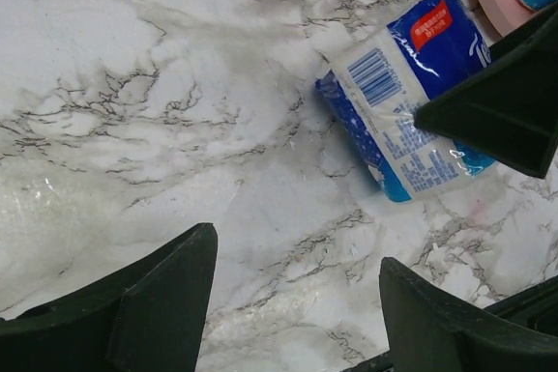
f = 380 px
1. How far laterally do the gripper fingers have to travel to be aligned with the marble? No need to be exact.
From here, 85 millimeters to the left.
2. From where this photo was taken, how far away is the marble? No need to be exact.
234 millimeters, roughly.
